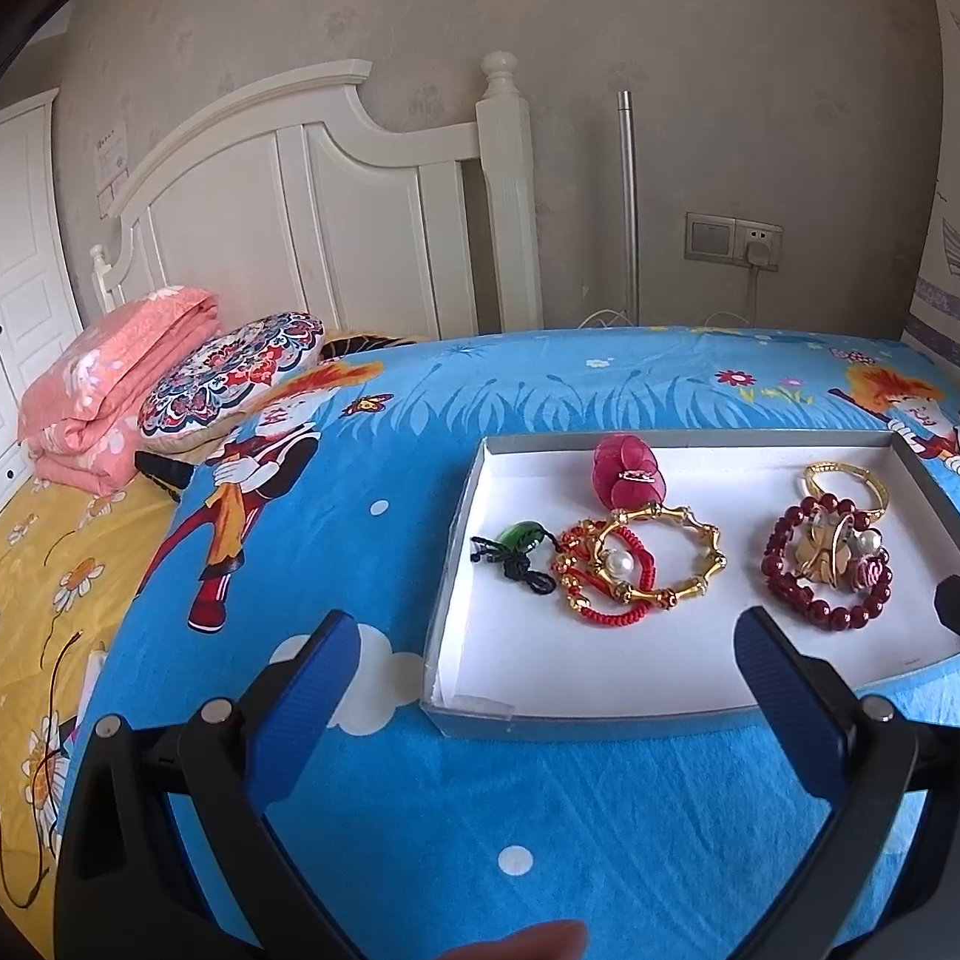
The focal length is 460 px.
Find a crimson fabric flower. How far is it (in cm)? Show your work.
Location: (629, 478)
Opposite edges: (617, 434), (635, 509)
Size in pixels = √((635 - 617)² + (509 - 434)²) = 77 px
Actual size ≈ 4.3 cm
Depth = focal length · actual size / size in pixels = 460 · 4.3 / 77 = 25.7 cm
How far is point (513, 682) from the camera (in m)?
0.185
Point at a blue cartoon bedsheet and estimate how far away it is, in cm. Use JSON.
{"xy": [431, 842], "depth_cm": 13.1}
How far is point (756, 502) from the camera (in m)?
0.256
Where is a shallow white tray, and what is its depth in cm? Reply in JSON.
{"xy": [513, 666], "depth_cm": 19.1}
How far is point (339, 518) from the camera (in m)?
0.274
